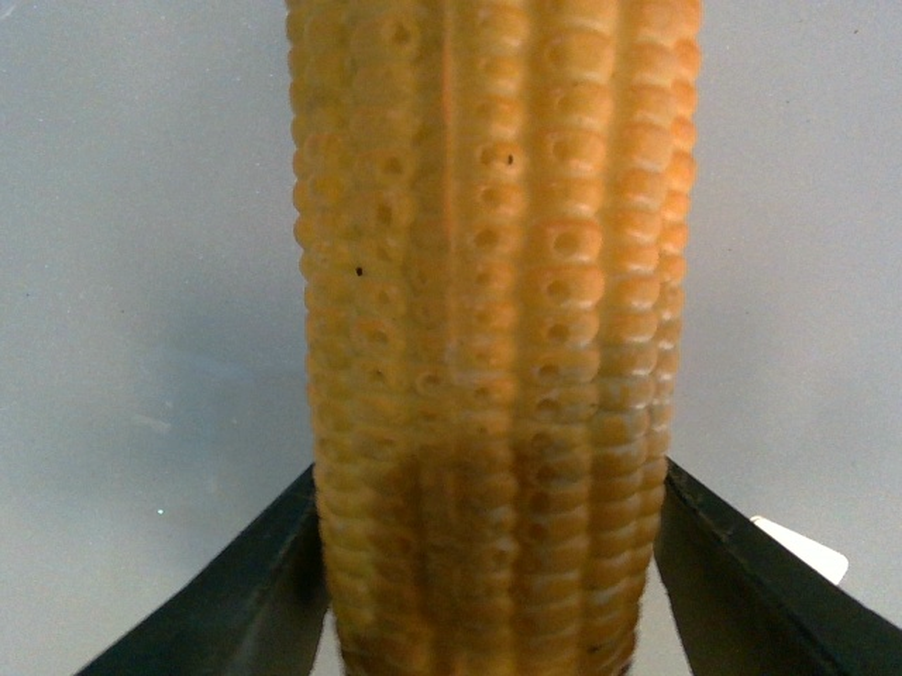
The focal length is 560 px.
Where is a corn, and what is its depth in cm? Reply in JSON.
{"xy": [496, 169], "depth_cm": 5.7}
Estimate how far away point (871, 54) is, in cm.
10.6
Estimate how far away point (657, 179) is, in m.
0.062
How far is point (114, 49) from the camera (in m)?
0.105
